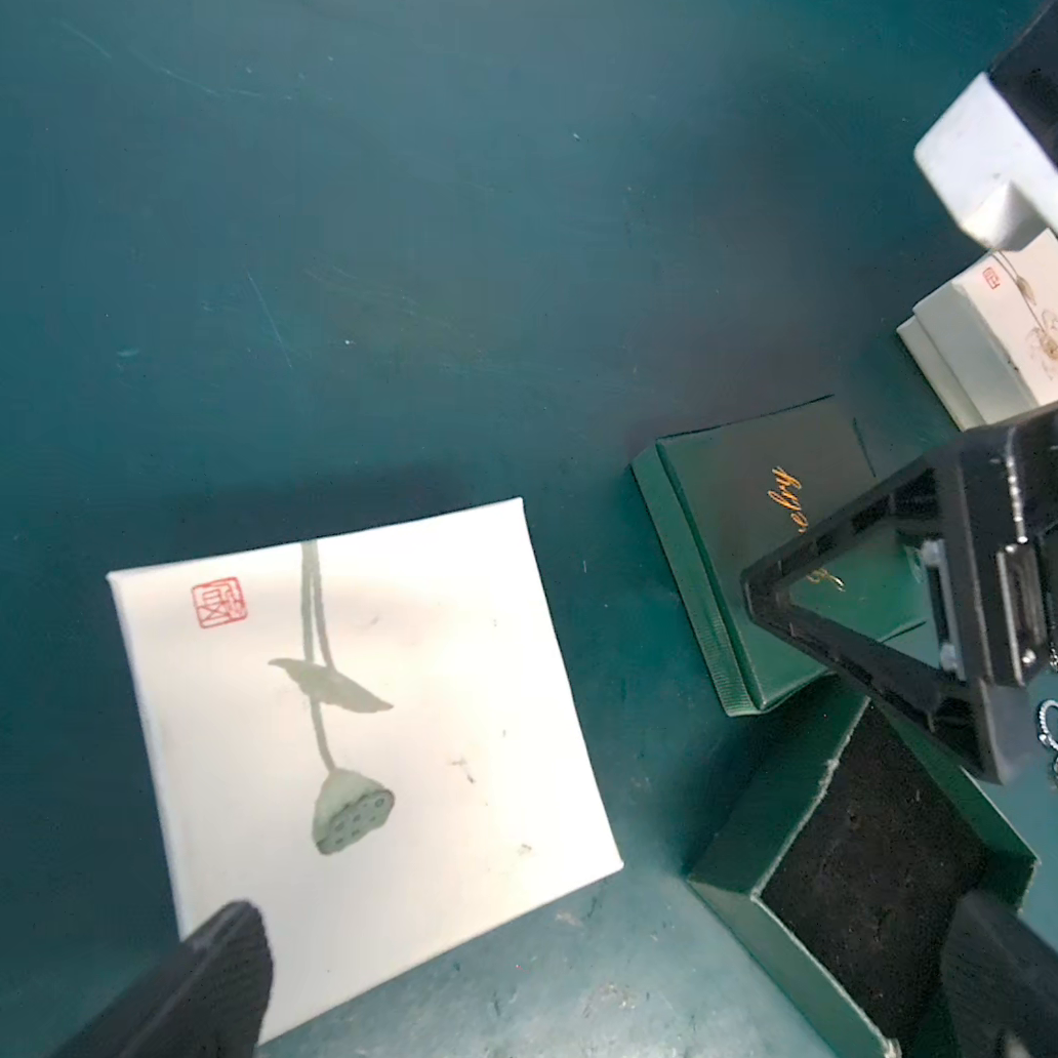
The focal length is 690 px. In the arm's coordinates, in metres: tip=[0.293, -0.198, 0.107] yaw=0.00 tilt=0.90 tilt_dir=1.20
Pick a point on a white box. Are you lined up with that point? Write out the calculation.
White box: at (376, 791)
Going straight down, the gripper lands at: (493, 851)
Error right in the picture ~ -0.025 m
Error up in the picture ~ 0.011 m
Picture right, in the arm's axes = (cos(yaw), sin(yaw)) = (cos(0.00), sin(0.00)) = (1.000, 0.000)
Picture up, in the arm's axes = (-sin(yaw), cos(yaw)) = (0.000, 1.000)
Move = error right * picture right + error up * picture up = -0.025 * (1.000, 0.000) + 0.011 * (0.000, 1.000) = (-0.025, 0.011) m
New position = tip + move = (0.293, -0.198) + (-0.025, 0.011) = (0.268, -0.187) m
Distance to move = sqrt((-0.025)**2 + 0.011**2) = 0.027 m
Lined up (within 0.02 m)? 0.027 >= 0.02, so no
